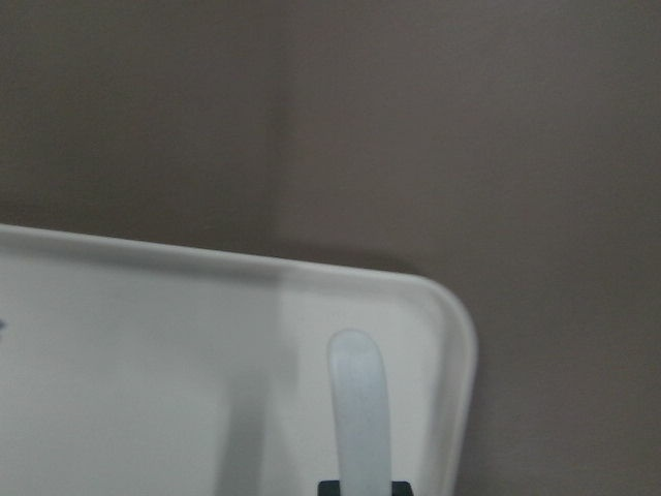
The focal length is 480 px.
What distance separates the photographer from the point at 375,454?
159 millimetres

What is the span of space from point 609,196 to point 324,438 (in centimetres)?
17.5

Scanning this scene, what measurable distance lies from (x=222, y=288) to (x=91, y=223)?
60mm

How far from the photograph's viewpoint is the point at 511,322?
22.3 centimetres

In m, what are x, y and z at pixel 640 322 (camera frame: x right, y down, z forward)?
(0.150, 0.035, 0.232)

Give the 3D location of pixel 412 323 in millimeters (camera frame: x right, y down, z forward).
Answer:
(36, 32, 210)

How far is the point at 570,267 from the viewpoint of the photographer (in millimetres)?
227

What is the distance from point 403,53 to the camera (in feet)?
0.707

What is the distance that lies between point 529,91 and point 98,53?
0.623ft

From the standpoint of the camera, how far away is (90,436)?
7.76 inches

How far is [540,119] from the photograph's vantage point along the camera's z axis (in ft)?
0.736

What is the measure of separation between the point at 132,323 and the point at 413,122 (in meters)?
0.149

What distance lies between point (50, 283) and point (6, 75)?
0.086 meters

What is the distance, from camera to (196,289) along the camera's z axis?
20.3 cm

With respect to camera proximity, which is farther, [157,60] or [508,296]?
[508,296]

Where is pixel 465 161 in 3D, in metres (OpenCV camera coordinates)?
(0.061, -0.041, 0.220)

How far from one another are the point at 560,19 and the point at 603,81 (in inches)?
1.41

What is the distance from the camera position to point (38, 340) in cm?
19.4

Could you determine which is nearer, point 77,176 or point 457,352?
point 77,176

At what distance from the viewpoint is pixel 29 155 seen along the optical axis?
195 millimetres
